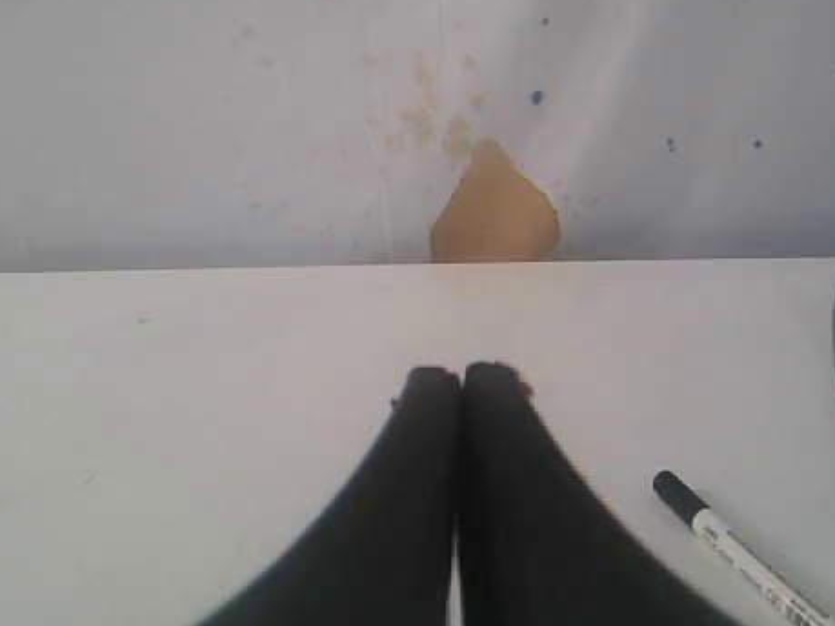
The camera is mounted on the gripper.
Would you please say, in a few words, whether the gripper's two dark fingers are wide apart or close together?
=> Close together
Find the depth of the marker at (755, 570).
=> 0.38 m
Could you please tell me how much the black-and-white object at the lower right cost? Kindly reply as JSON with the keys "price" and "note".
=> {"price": null, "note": "Sorry, the price can't be told from the photo."}
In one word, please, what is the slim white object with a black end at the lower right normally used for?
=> Writing
